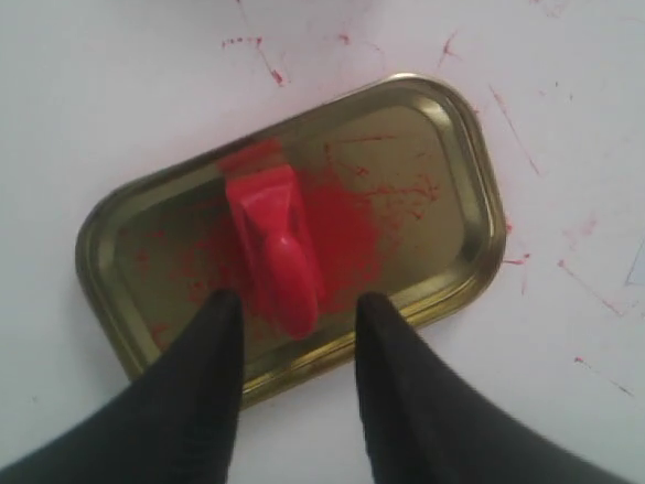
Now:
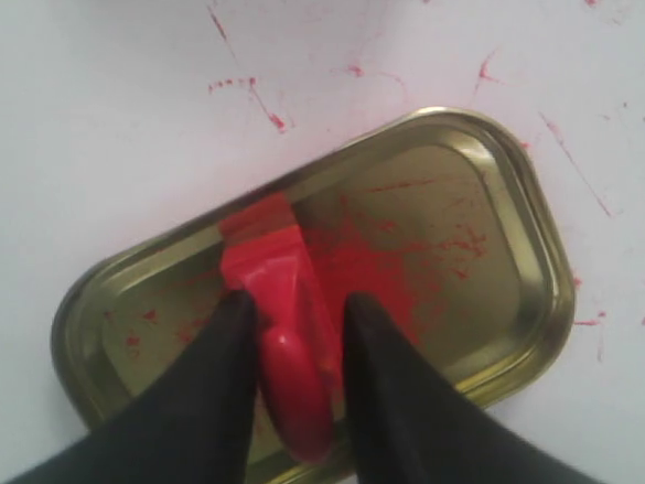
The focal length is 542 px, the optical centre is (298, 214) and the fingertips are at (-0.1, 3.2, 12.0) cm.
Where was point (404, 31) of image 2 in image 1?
[385, 9]
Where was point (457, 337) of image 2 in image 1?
[410, 268]
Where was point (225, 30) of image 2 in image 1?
out of view
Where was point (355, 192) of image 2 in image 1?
[337, 141]
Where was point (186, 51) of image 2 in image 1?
[205, 10]
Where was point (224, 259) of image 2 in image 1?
[227, 188]
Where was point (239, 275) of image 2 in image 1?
[242, 198]
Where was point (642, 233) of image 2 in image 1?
[563, 190]
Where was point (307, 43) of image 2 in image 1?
[306, 12]
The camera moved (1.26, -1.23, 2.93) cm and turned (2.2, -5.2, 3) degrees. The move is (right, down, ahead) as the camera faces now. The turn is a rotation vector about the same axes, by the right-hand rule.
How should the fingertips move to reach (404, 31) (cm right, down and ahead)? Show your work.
Match in image 1: (385, 9)
Lens distortion: small
Without the rotation = (385, 9) rotated by (-2.2, 5.2, -3) degrees = (424, 23)
Shift in x = 424 - 404 = 20 px
Pixels from centre = 424 - 298 = 126 px
Depth = (focal length * move right - pixels from centre * move ahead) / shift = (542 * 1.26 - 126 * 2.93) / 20 = (682.92 - 369.18) / 20 = 313.74 / 20 = 15.7 cm
Right of the camera = (x - centre x) * depth / focal length = (404 - 298) * 15.7 / 542 = 3.1 cm
Down from the camera = (y - centre y) * depth / focal length = (31 - 214) * 15.7 / 542 = -5.3 cm
Offset = (right, down, depth) - fingertips = (3.1, -5.3, 15.7) - (-0.1, 3.2, 12.0) = (3.2, -8.5, 3.7) cm
Is that point where the fingertips would close? no
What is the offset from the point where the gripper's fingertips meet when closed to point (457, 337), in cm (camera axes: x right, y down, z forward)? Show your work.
Match in image 1: (410, 268)
Lens distortion: small
Without the rotation = (410, 268) rotated by (-2.2, 5.2, -3) degrees = (466, 283)
Shift in y = 283 - 337 = -54 px
Pixels from centre = 283 - 214 = 69 px
Depth = (focal length * move down - pixels from centre * move ahead) / shift = (542 * (-1.23) - 69 * 2.93) / (-54) = (-666.66 - 202.17) / (-54) = -868.83 / (-54) = 16.1 cm
Right of the camera = (x - centre x) * depth / focal length = (457 - 298) * 16.1 / 542 = 4.7 cm
Down from the camera = (y - centre y) * depth / focal length = (337 - 214) * 16.1 / 542 = 3.7 cm
Offset = (right, down, depth) - fingertips = (4.7, 3.7, 16.1) - (-0.1, 3.2, 12.0) = (4.8, 0.5, 4.1) cm
Is that point where the fingertips would close? no
